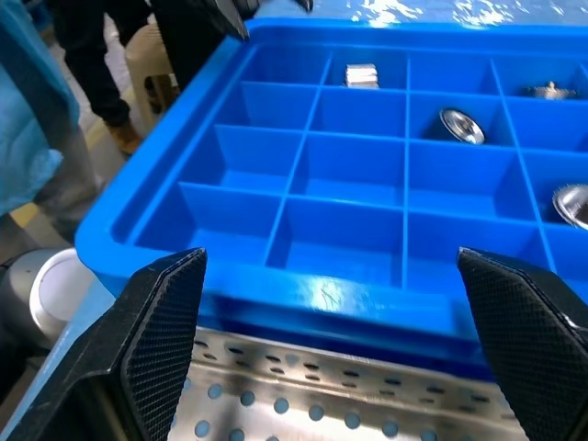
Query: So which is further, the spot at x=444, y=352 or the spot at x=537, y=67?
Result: the spot at x=537, y=67
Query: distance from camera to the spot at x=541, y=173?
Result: about 17.5 cm
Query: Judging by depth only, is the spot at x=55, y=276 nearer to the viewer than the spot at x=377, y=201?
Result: no
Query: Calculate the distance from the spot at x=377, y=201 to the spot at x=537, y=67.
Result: about 14.1 cm
